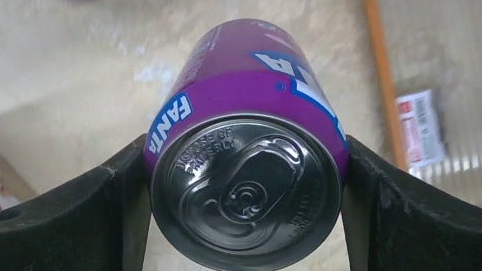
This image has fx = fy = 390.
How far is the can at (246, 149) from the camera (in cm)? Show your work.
Real span: about 5.9 cm
Endpoints: (164, 104), (340, 201)
Span in pixels = sqrt((340 - 164)^2 + (201 - 104)^2) = 201 px
Distance from the camera = focal length * real span / span in pixels = 390 * 5.9 / 201 = 11.4 cm
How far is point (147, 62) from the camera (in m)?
0.33
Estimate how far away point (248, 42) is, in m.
0.15
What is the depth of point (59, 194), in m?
0.09
